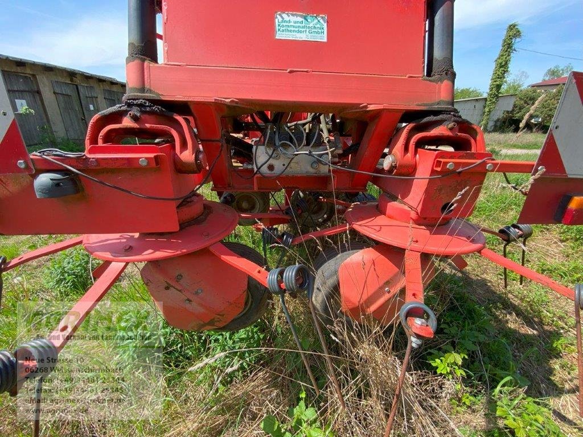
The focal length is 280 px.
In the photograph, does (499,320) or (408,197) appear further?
(499,320)

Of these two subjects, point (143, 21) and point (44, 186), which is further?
point (143, 21)

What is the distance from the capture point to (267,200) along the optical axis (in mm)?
3006

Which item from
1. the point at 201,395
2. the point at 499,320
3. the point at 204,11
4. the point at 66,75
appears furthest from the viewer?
the point at 66,75

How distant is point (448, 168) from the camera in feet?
4.97

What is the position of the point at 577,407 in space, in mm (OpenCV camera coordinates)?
(1938, 1285, 1934)

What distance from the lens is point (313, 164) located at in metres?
2.08

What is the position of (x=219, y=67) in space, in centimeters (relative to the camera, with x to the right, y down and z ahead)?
(-41, -86, 164)

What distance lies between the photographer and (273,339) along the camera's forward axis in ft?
7.69

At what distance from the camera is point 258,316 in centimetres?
206

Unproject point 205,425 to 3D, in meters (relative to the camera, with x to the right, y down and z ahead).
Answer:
(-0.54, 1.29, 1.77)

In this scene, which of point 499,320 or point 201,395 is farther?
point 499,320

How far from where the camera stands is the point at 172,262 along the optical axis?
1.69 metres

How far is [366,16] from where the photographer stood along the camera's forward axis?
5.66 feet

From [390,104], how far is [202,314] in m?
1.73

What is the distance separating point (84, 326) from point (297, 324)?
69.8 inches

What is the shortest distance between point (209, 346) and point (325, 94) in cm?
206

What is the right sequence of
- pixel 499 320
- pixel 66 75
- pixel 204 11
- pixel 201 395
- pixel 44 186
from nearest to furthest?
pixel 44 186 < pixel 204 11 < pixel 201 395 < pixel 499 320 < pixel 66 75

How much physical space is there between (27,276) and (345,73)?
4.04m

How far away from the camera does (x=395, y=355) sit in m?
2.17

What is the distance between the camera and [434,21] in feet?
6.08

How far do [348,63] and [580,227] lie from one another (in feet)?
13.4

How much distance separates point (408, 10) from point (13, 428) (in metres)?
3.56
